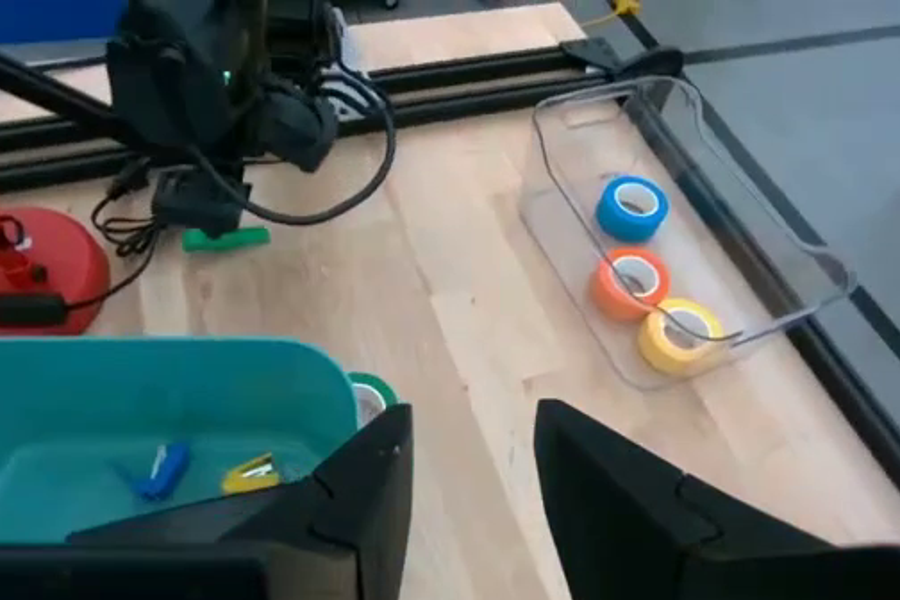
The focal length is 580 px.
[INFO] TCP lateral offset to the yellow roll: right by 197mm
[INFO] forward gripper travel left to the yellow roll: 335mm
